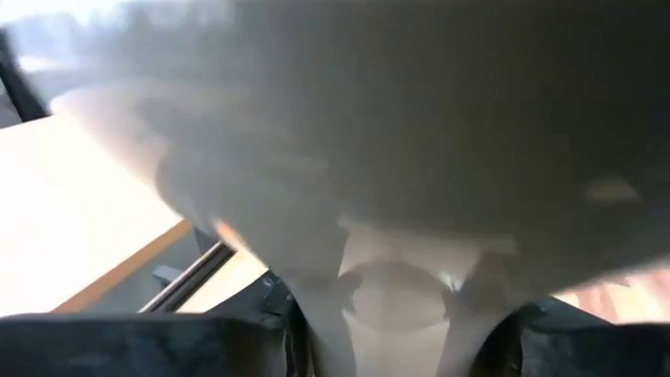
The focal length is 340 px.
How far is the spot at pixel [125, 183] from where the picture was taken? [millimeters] 616 mm
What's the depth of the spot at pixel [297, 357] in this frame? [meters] 0.070 m
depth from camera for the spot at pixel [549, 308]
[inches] 2.4 in
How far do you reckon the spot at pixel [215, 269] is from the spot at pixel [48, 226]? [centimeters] 24.4 cm
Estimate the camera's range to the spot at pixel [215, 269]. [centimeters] 49.0 cm
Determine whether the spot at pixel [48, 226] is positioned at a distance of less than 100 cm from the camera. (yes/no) yes
